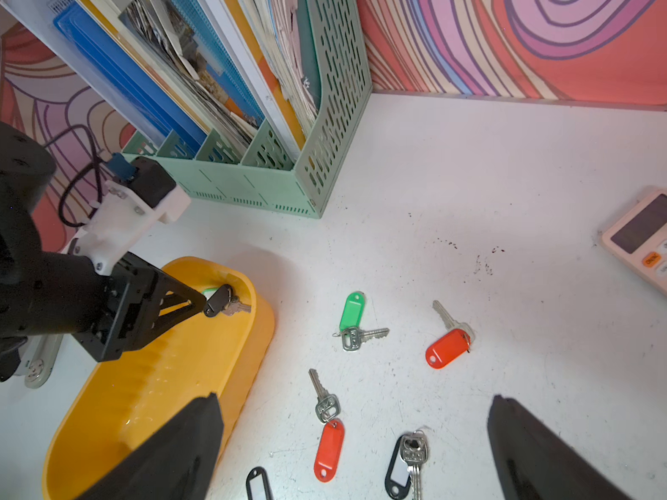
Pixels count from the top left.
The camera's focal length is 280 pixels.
Q: to point at the red tag seen at <328, 451> how must the gripper move in left right and up down
Use cm.
A: Left: 3.1 cm / down: 19.9 cm.
Q: find the forward offset of the green key seen at <354, 305> from the fingertips along the tool axis
Use cm.
A: 21.1 cm.
Q: Check the distance from my fingertips to the silver key seen at <328, 409>. Use cm.
A: 22.8 cm.
Q: How far apart sideways are the gripper tips and the green key seen at <354, 305>, and in what direction in cm?
A: Left: 0.8 cm.
Q: How far is the red tag seen at <328, 451> beyond where the jaws currently end, along the gripper axis in cm?
A: 10.5 cm.
